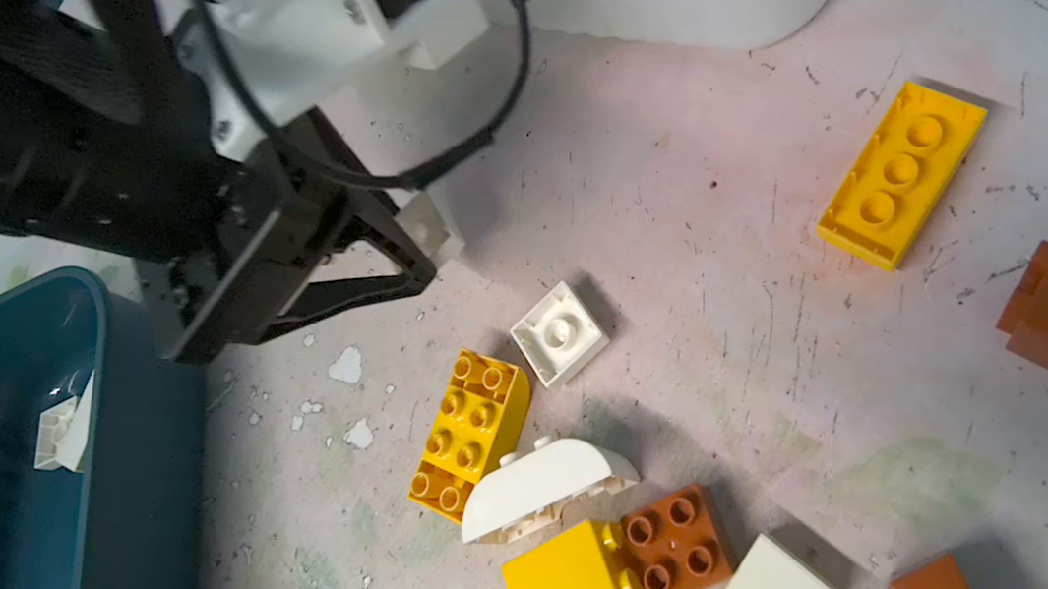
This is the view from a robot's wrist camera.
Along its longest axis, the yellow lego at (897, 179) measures 6.7 cm.
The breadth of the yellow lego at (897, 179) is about 3.2 cm.
